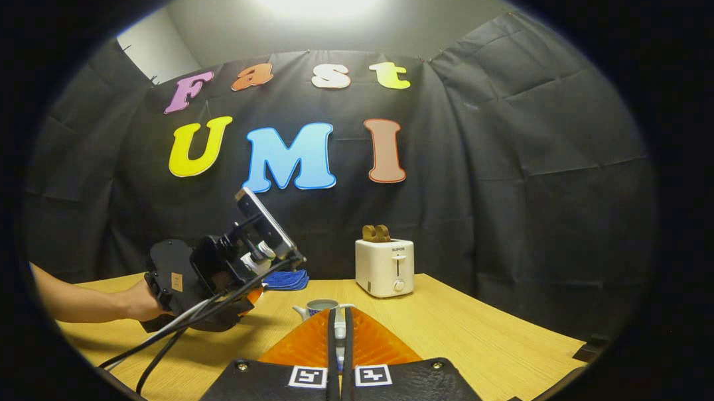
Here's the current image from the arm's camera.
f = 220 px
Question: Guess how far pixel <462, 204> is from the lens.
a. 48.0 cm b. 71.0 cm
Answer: b

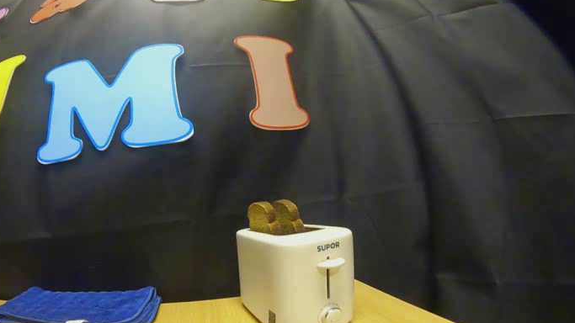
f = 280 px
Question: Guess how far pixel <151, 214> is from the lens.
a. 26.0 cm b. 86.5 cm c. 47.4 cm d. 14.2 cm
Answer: c

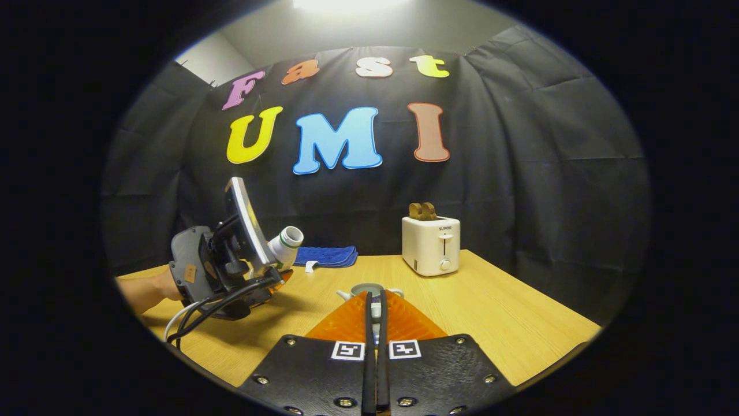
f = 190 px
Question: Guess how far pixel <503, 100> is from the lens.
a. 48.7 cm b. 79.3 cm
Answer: a

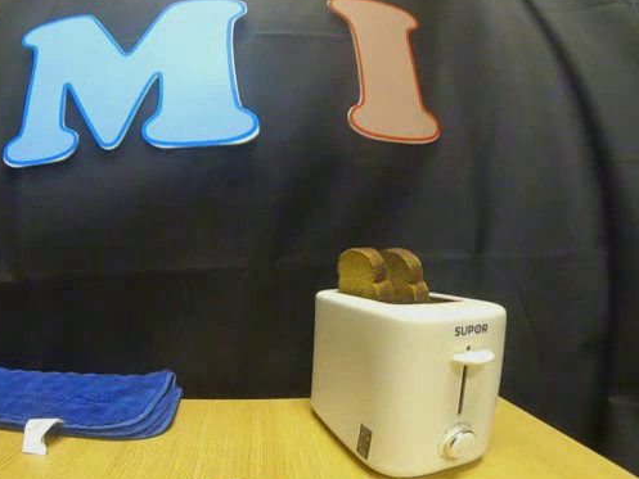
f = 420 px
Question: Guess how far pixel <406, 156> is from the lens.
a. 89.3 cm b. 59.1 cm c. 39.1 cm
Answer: b

